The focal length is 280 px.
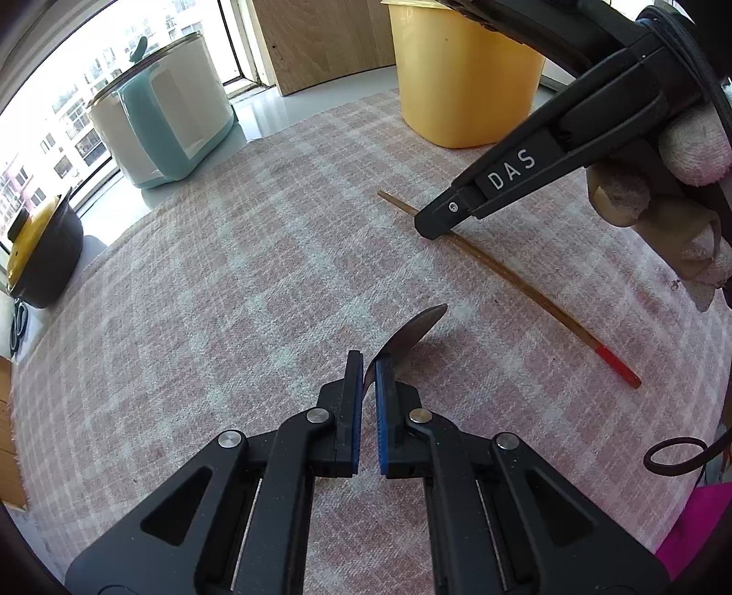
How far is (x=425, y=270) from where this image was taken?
0.165m

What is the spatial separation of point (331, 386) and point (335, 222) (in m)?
0.121

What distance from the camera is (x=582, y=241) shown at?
0.165 m

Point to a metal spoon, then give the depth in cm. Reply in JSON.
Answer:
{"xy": [413, 332], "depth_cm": 13.1}

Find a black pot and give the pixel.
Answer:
(51,256)

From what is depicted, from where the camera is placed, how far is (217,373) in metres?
0.143

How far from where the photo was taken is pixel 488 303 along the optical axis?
151 millimetres

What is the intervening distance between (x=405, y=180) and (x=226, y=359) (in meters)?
0.178

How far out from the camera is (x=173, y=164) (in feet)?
0.673

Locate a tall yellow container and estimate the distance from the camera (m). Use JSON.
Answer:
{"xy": [462, 78], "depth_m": 0.157}

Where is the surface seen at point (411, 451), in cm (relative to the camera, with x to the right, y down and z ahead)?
(1.2, 4.5, 6.8)

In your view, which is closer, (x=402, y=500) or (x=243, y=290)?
(x=402, y=500)

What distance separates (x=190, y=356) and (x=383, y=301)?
0.415 ft

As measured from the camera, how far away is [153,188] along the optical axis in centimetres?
25.5

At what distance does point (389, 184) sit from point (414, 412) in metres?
0.170

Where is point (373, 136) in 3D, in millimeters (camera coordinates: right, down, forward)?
(6, -145, 240)

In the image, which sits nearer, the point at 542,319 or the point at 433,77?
the point at 542,319

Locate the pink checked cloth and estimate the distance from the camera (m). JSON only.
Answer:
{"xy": [237, 283], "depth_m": 0.171}

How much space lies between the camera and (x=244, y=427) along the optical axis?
12.7cm

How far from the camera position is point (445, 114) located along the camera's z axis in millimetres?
193

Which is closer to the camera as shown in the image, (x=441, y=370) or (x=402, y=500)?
(x=402, y=500)
